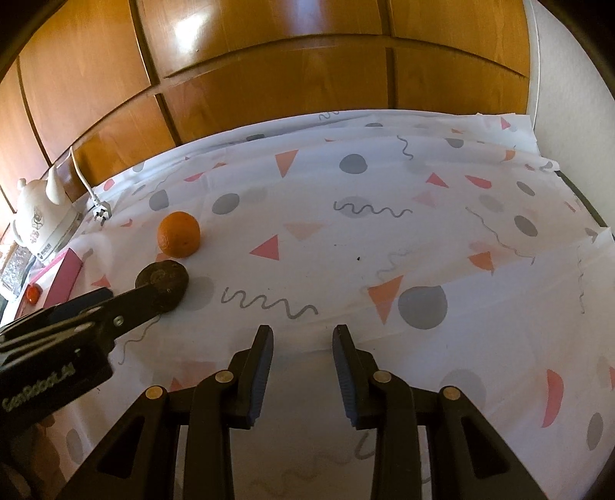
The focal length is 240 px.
<question>16 centimeters — is point (288, 445) closer than that to the camera?
A. Yes
B. No</question>
<answer>A</answer>
<question>Which is nearest the camera out of point (253, 314) and point (267, 137)?
A. point (253, 314)
B. point (267, 137)</question>
<answer>A</answer>
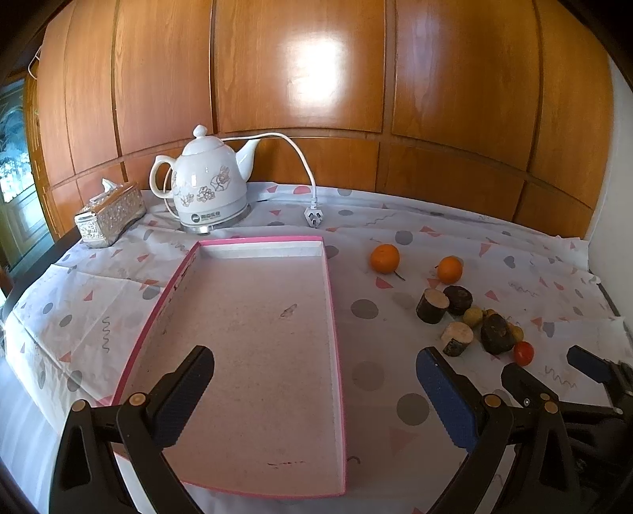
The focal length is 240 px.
<question>100 centimeters — is point (165, 119) closer than that to the camera?
A. Yes
B. No</question>
<answer>A</answer>
<question>Which is nearest the camera out of point (224, 393) and point (299, 159)?
A. point (224, 393)
B. point (299, 159)</question>
<answer>A</answer>
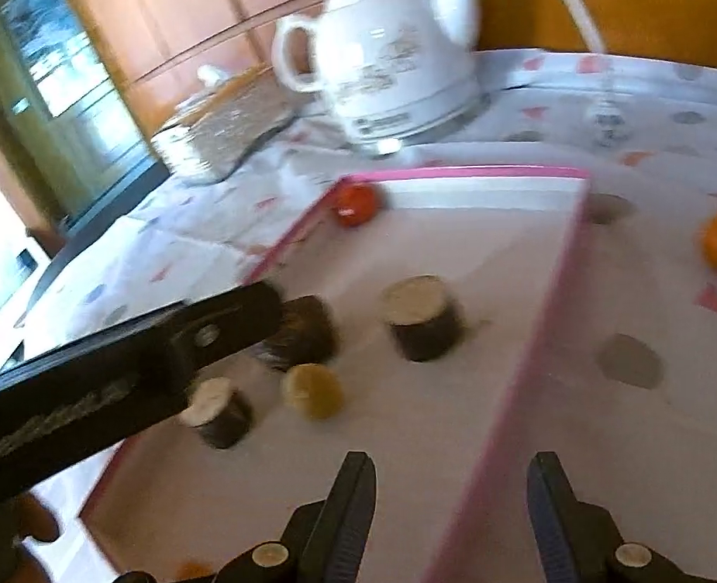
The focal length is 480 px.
<question>100 centimeters — is point (154, 208) closer than that to the camera?
A. Yes
B. No</question>
<answer>A</answer>
<question>Which is nearest the camera out of point (527, 254) and point (491, 93)?
A. point (491, 93)
B. point (527, 254)</question>
<answer>B</answer>
